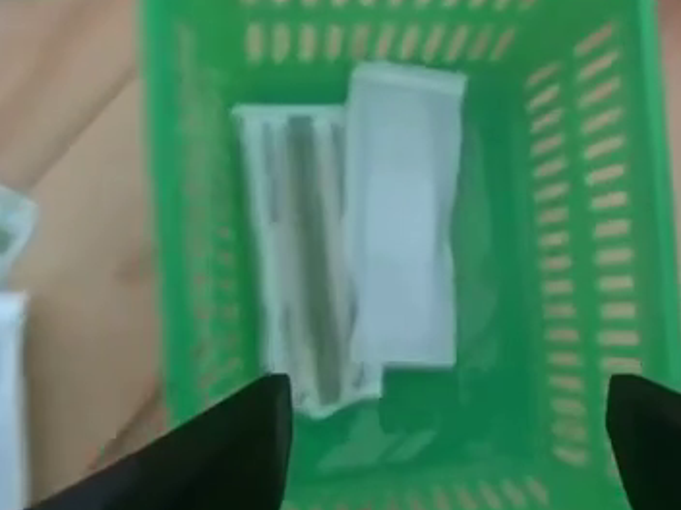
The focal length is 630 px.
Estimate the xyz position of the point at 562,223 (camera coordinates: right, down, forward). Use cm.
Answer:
(6.3, -0.9, 17.3)

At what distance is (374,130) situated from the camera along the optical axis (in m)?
0.18

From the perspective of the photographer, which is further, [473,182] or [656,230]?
[473,182]

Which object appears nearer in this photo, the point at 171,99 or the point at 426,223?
the point at 171,99

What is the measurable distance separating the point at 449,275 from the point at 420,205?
22mm

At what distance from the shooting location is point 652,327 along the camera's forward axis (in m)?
0.14

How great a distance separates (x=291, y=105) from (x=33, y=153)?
7.0 centimetres

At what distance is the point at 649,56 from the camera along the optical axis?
140 mm

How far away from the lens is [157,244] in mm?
126

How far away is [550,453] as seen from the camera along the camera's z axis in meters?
0.18

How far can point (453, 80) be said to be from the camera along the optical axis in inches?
7.34

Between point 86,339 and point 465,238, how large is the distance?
0.11 metres

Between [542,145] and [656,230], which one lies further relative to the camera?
[542,145]

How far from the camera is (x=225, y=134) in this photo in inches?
6.85

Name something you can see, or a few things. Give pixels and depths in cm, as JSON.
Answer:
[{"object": "green basket", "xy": [598, 234], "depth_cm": 15.7}]

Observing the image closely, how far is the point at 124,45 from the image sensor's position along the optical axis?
18.2cm

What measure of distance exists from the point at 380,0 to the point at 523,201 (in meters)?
0.07

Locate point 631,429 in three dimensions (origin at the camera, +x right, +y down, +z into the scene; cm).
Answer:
(4.6, 2.7, 9.3)
